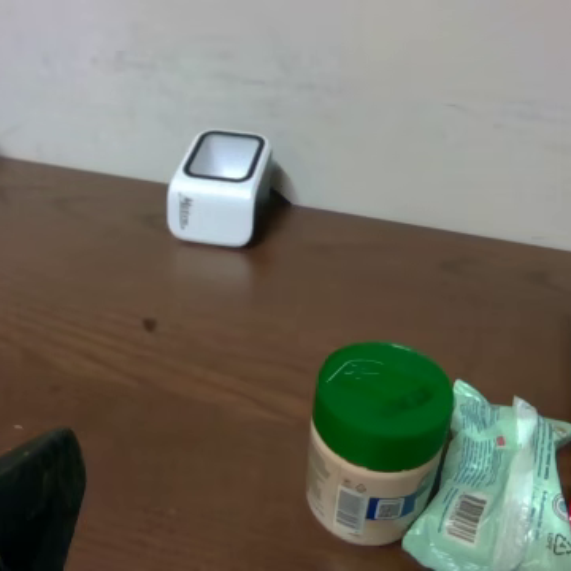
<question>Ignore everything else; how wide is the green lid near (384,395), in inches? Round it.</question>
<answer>2 in</answer>
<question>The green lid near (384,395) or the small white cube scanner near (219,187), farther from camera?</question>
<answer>The small white cube scanner</answer>
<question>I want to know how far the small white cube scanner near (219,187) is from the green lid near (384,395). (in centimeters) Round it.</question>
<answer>33 cm</answer>
